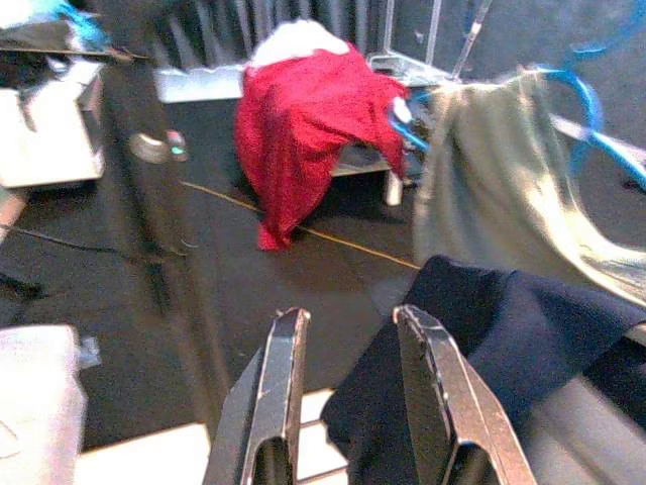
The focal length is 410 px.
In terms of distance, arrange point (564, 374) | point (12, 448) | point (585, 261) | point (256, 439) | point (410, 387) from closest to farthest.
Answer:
point (256, 439) < point (410, 387) < point (564, 374) < point (585, 261) < point (12, 448)

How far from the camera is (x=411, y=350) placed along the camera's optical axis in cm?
9.7

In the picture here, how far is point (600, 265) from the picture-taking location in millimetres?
255

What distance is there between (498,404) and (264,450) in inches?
1.65

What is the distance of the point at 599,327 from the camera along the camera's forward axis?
18.0cm

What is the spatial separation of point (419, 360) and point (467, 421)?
0.071 feet

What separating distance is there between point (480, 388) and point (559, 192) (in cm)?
23.7

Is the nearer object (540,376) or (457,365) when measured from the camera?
(457,365)

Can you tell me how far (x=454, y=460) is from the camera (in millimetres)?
71

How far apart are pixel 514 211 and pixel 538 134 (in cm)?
5.3

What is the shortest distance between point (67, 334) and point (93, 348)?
0.37 meters

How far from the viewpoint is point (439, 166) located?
1.080 ft

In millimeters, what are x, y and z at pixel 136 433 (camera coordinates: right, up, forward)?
(-435, -428, 916)

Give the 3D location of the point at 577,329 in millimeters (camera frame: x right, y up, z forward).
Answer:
(113, -39, 185)

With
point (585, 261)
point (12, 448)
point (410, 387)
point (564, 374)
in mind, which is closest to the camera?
point (410, 387)

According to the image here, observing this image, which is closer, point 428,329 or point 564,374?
point 428,329

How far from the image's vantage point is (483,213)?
1.022ft

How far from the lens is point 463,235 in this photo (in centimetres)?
32.7

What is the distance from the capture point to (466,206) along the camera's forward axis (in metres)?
0.32

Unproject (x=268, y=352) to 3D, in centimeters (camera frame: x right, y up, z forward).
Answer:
(-1.3, -2.3, 8.9)

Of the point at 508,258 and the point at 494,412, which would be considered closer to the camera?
the point at 494,412

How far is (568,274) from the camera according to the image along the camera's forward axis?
0.26m

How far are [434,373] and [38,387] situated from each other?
779mm
